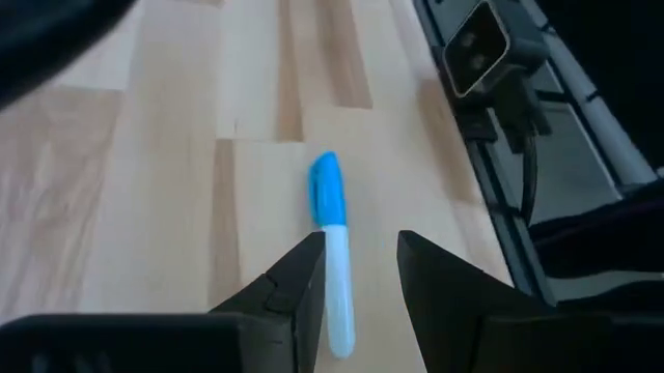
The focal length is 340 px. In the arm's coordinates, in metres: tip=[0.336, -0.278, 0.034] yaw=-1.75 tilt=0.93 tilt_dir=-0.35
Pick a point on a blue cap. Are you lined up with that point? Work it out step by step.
Blue cap: at (327, 192)
Going straight down, the gripper lands at: (340, 279)
Offset right in the image ≈ -0.007 m
Offset up in the image ≈ 0.037 m
Image right, in the arm's axes = (cos(yaw), sin(yaw)) = (cos(-1.75), sin(-1.75)) = (-0.178, -0.984)
Image up, in the arm's axes = (-sin(yaw), cos(yaw)) = (0.984, -0.178)
Move = offset right × image right + offset up × image up = -0.007 × (-0.178, -0.984) + 0.037 × (0.984, -0.178) = (0.038, 0.000) m
New position = tip + move = (0.336, -0.278) + (0.038, 0.000) = (0.374, -0.278) m
Length of the move = √(0.038² + 0.000²) = 0.038 m
Lined up (within 0.02 m)? 0.038 ≥ 0.02, so no
